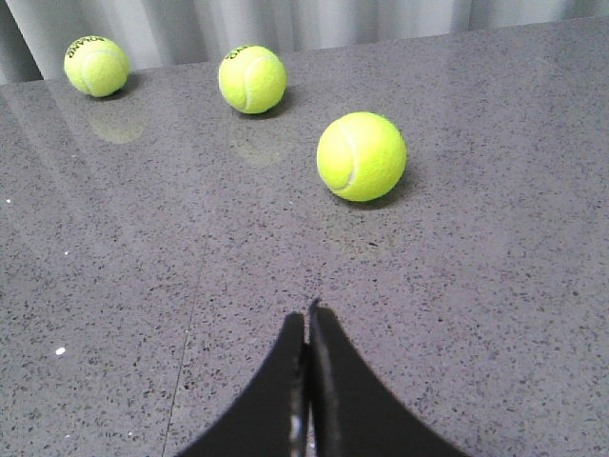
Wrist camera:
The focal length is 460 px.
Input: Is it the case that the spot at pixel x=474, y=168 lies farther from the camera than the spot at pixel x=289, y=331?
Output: yes
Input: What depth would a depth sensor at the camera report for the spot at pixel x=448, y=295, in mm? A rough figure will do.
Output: 290mm
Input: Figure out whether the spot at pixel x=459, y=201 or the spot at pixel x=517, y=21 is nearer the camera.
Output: the spot at pixel x=459, y=201
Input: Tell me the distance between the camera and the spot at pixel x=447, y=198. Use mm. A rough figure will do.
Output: 362mm
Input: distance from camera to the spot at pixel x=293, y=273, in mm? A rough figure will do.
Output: 318mm
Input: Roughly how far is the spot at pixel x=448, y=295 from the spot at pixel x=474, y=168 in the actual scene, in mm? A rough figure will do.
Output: 143mm
